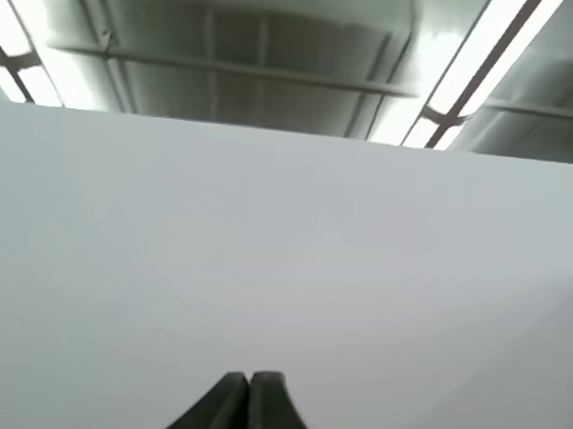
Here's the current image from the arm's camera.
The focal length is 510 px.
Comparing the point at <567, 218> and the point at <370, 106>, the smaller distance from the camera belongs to the point at <567, 218>.
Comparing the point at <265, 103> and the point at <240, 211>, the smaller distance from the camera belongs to the point at <240, 211>.
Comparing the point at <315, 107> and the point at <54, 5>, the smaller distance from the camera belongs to the point at <54, 5>.
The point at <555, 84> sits 2.18 m from the camera.
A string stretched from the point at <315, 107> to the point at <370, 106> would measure 0.27 m.
